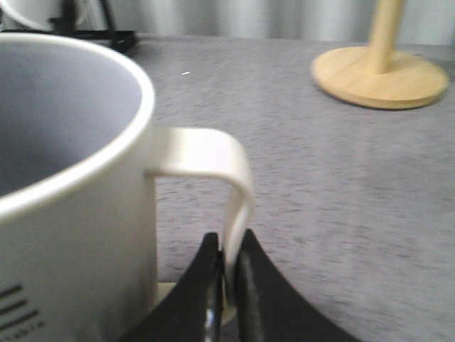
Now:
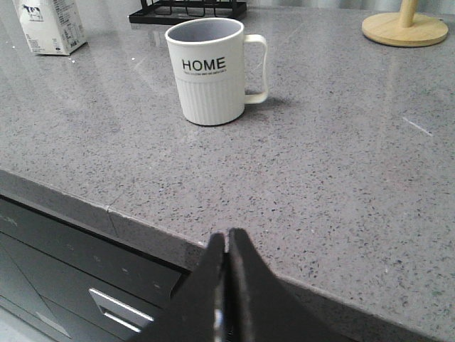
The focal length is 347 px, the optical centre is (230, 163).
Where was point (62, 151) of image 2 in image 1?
out of view
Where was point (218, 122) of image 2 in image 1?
out of view
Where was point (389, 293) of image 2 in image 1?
out of view
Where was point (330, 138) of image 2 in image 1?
out of view
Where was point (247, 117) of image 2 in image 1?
out of view
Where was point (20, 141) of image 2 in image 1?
out of view
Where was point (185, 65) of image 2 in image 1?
out of view
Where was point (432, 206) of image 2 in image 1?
out of view
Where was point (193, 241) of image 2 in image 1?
out of view
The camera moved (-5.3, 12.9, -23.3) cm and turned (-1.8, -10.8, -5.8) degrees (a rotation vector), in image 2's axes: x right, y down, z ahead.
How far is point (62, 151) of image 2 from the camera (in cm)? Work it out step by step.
Match in image 1: out of view, so can't triangulate
Estimated depth ≈ 38.0 cm
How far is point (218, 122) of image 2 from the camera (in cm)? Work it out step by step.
Match in image 1: out of view, so can't triangulate
Estimated depth ≈ 38.3 cm
